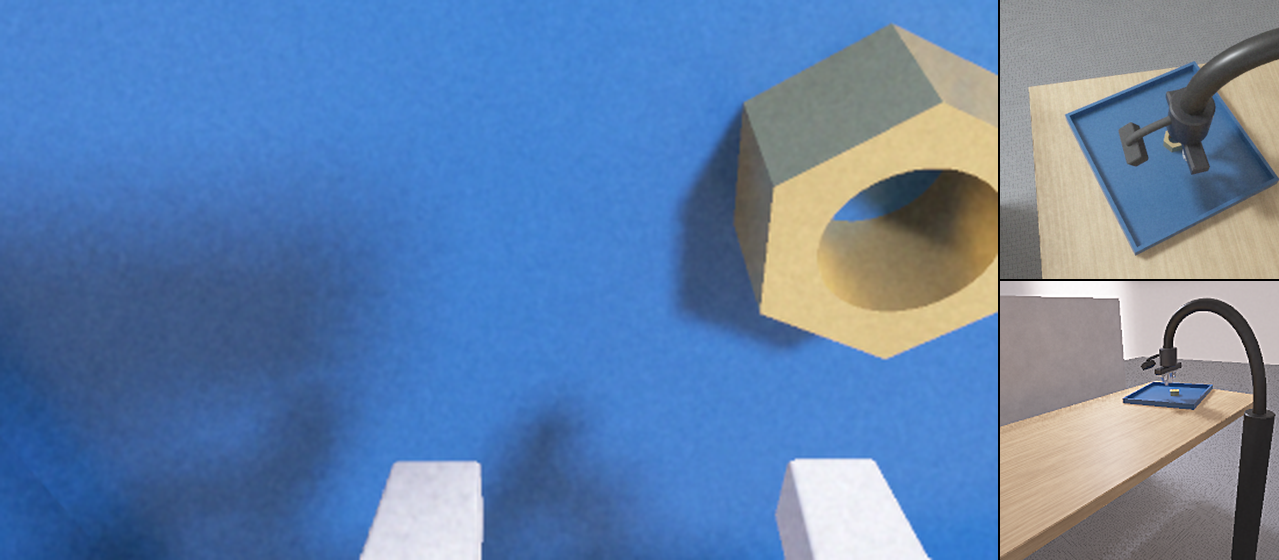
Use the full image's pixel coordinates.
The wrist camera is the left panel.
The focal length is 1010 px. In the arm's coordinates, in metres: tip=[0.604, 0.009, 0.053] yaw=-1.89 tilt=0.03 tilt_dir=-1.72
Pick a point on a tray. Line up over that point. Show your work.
Tray: at (487, 150)
Where the gripper would land: (590, 159)
Gap right in the image ≈ -0.015 m
Gap up in the image ≈ 0.002 m
Image right, in the arm's axes = (cos(yaw), sin(yaw)) = (cos(-1.89), sin(-1.89)) = (-0.314, -0.949)
Image up, in the arm's axes = (-sin(yaw), cos(yaw)) = (0.949, -0.314)
Move = gap right * image right + gap up * image up = -0.015 * (-0.314, -0.949) + 0.002 * (0.949, -0.314) = (0.007, 0.014) m
New position = tip + move = (0.604, 0.009) + (0.007, 0.014) = (0.611, 0.023) m
Length of the move = sqrt(0.007^2 + 0.014^2) = 0.016 m
Already lined up (within 0.02 m)? 0.016 < 0.02, so yes
